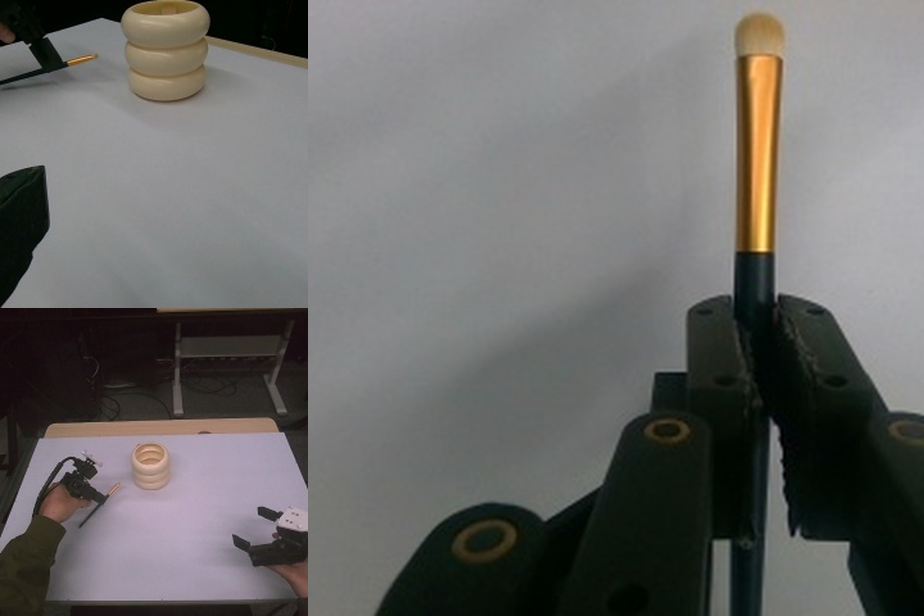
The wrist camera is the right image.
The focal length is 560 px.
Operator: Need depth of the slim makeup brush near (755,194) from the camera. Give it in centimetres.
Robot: That's 8.8cm.
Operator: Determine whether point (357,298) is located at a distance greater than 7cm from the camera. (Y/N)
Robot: Y.
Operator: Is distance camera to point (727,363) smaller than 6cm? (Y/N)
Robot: N.
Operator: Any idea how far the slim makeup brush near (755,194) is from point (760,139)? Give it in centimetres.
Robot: Looks like 0.9cm.
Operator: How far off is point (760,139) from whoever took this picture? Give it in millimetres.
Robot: Close to 87mm.
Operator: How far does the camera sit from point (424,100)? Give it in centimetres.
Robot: Close to 13.7cm.
